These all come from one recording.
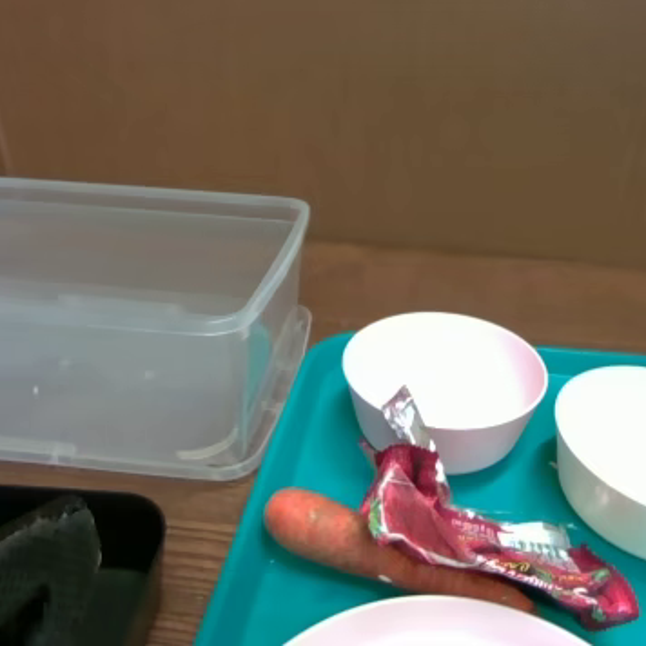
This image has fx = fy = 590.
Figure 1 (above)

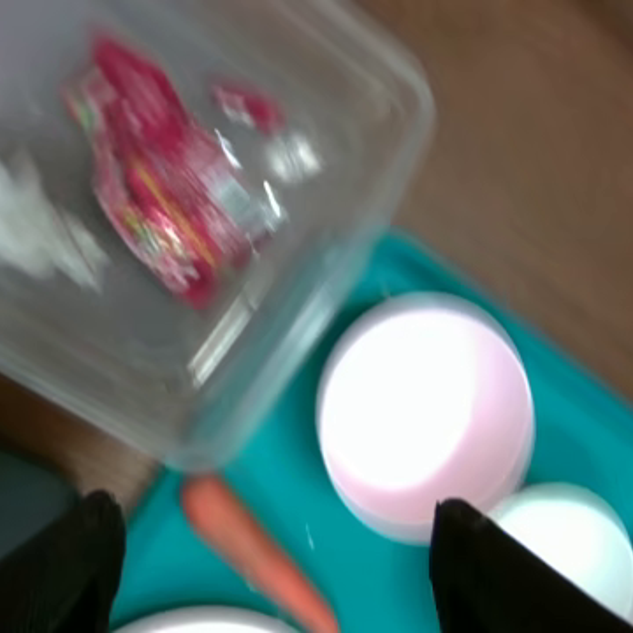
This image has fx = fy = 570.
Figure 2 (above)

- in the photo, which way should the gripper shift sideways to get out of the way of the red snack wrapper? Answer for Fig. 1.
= left
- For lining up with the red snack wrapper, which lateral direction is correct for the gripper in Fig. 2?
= left
